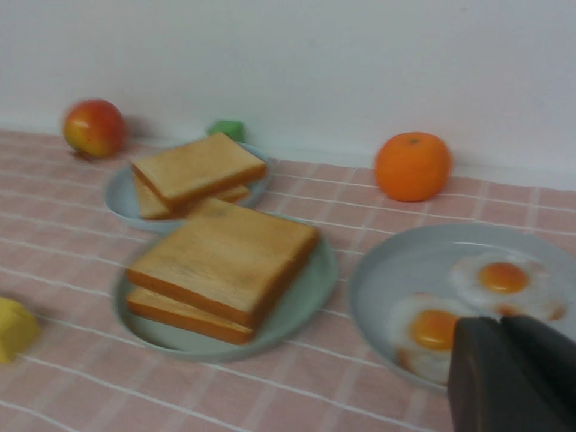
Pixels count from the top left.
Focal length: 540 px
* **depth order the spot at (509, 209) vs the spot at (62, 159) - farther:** spot at (62, 159)
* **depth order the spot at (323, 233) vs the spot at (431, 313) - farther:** spot at (323, 233)
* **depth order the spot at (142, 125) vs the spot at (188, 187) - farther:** spot at (142, 125)
